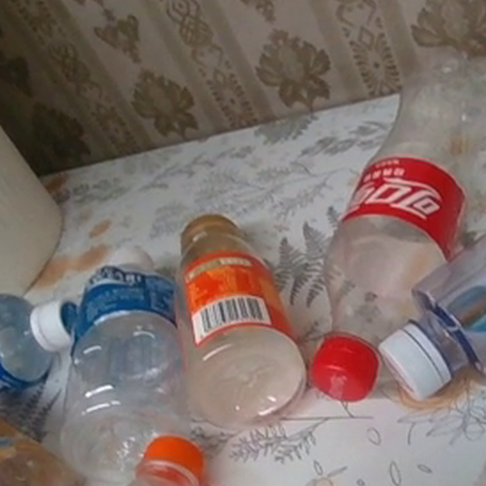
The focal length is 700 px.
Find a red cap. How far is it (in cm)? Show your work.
Pixel: (346, 364)
Edge pixels: (316, 353), (374, 382)
Size in the image = √((374 − 316)² + (382 − 353)²) = 65 px
Actual size ≈ 3.0 cm
Distance = focal length × actual size ÷ size in the image = 700 × 3.0 ÷ 65 = 32.3 cm
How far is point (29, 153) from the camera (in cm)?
75.0
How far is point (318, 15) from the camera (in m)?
0.539
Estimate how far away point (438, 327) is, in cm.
30.2
